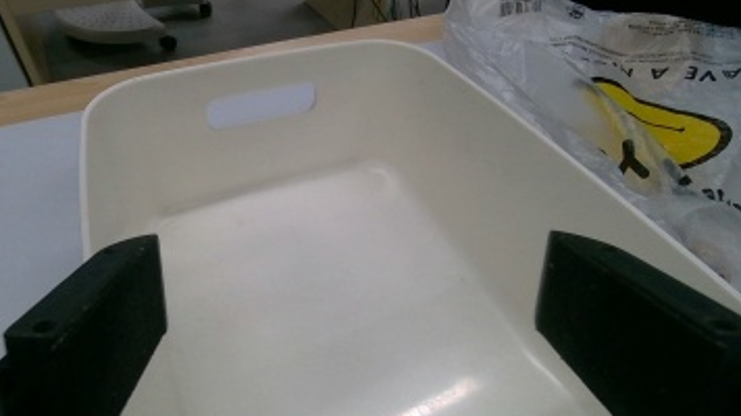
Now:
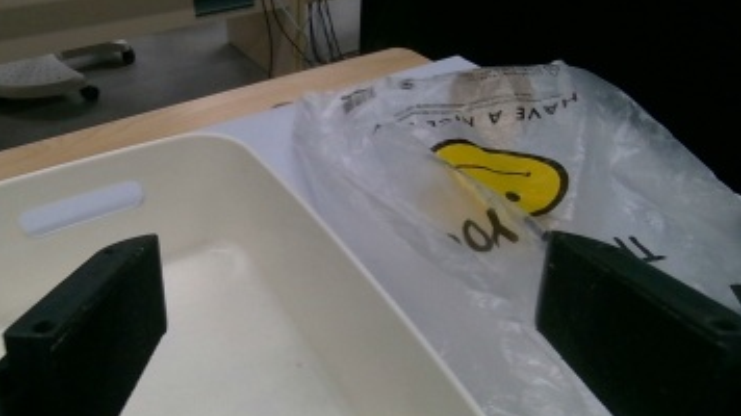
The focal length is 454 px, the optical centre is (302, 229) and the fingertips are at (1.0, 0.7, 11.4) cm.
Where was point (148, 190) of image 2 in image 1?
[321, 95]
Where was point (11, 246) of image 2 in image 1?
[194, 136]
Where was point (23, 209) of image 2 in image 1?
[213, 97]
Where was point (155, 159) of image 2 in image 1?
[334, 62]
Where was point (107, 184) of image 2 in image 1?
[286, 83]
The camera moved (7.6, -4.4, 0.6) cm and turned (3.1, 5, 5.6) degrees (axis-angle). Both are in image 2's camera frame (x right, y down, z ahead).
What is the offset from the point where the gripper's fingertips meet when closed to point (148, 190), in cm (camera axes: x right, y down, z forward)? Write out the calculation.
In image 1: (321, 95)
Lens distortion: small
With the camera's turn undone = (321, 95) rotated by (-3.1, -5, -5.6) degrees = (270, 122)
Shift in x = 270 − 148 = 122 px
Pixels from centre = 270 − 302 = -32 px
Depth = (focal length × move right − pixels from centre × move ahead) / shift = (454 × 7.6 − (-32) × 0.6) / 122 = (3450.4 − (-19.2)) / 122 = 3469.6 / 122 = 28.4 cm
Right of the camera = (x − centre x) × depth / focal length = (148 − 302) × 28.4 / 454 = -9.6 cm
Down from the camera = (y − centre y) × depth / focal length = (190 − 229) × 28.4 / 454 = -2.4 cm
From the fingertips = (right, down, depth) − fingertips = (-9.6, -2.4, 28.4) − (1.0, 0.7, 11.4) = (-10.6, -3.1, 17.0) cm
Between the fingers? no
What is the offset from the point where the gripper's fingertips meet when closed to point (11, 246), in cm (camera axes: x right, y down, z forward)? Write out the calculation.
In image 1: (194, 136)
Lens distortion: small
With the camera's turn undone = (194, 136) rotated by (-3.1, -5, -5.6) degrees = (145, 172)
Shift in x = 145 − 11 = 134 px
Pixels from centre = 145 − 302 = -157 px
Depth = (focal length × move right − pixels from centre × move ahead) / shift = (454 × 7.6 − (-157) × 0.6) / 134 = (3450.4 − (-94.2)) / 134 = 3544.6 / 134 = 26.5 cm
Right of the camera ≈ -17.2 cm
Down from the camera ≈ 1.0 cm
From the fingertips = (right, down, depth) − fingertips = (-17.2, 1.0, 26.5) − (1.0, 0.7, 11.4) = (-18.2, 0.3, 15.1) cm
Between the fingers? no
